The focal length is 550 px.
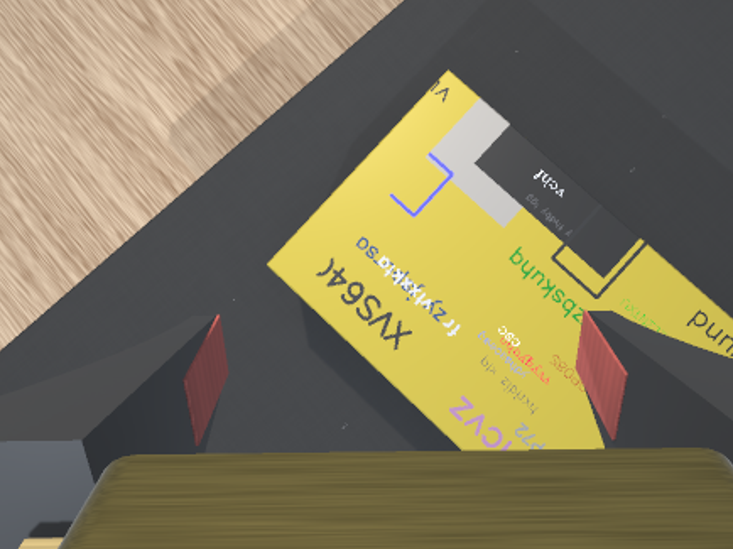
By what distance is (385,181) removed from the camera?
257mm

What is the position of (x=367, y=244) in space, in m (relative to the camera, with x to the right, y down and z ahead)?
(0.000, -0.015, 0.258)

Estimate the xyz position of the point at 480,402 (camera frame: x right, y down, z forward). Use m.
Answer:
(0.052, 0.058, 0.254)

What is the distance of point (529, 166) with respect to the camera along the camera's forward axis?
25.3 centimetres

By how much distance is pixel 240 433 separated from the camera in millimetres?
327

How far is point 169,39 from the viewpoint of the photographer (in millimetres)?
1061

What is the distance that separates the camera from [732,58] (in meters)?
0.31

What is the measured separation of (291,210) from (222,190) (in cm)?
4.3

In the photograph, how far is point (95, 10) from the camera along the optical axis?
3.515 feet

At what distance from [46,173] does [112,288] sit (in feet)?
2.96

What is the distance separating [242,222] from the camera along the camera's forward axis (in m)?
0.33

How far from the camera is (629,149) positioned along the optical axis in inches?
12.26
